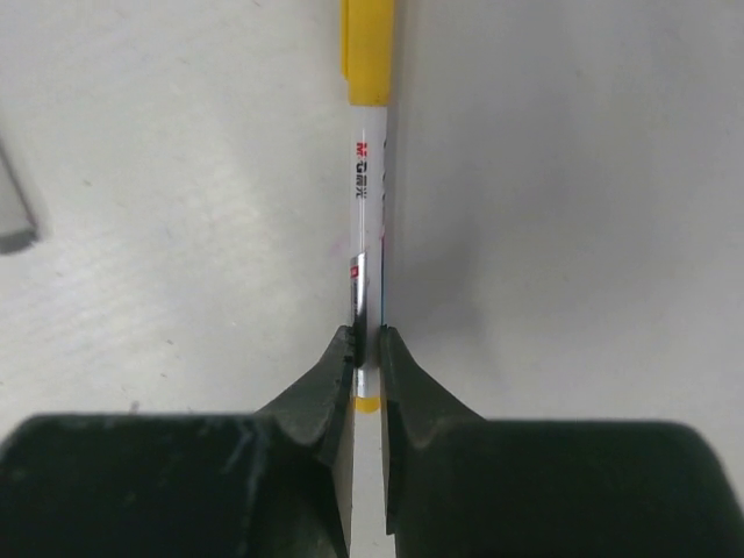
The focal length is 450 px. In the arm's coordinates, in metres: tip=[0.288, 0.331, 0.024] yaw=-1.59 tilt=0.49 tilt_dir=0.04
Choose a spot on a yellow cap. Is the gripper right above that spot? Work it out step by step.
Yellow cap: at (365, 18)
Going straight down, the gripper lands at: (370, 329)
Gap right in the picture ~ -0.001 m
Gap up in the picture ~ 0.092 m
Picture right, in the arm's axes = (cos(yaw), sin(yaw)) = (cos(-1.59), sin(-1.59)) = (-0.019, -1.000)
Picture up, in the arm's axes = (-sin(yaw), cos(yaw)) = (1.000, -0.019)
Move = gap right * picture right + gap up * picture up = -0.001 * (-0.019, -1.000) + 0.092 * (1.000, -0.019) = (0.092, -0.001) m
Goal = tip + move = (0.288, 0.331) + (0.092, -0.001) = (0.380, 0.330) m
Length of the move = sqrt(0.092**2 + (-0.001)**2) = 0.092 m
Lined up (within 0.02 m)? 0.092 >= 0.02, so no
